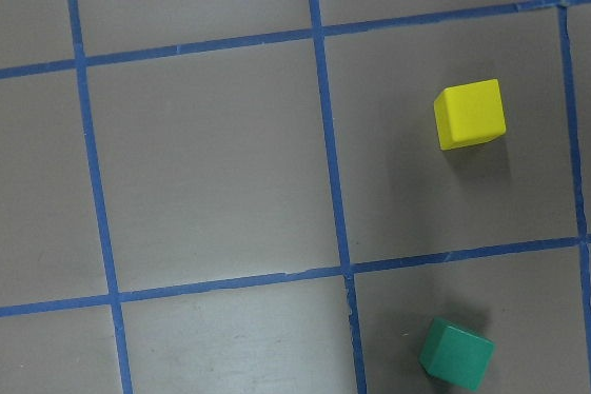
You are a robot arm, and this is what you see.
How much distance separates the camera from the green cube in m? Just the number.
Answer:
0.452
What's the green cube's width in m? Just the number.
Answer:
0.062
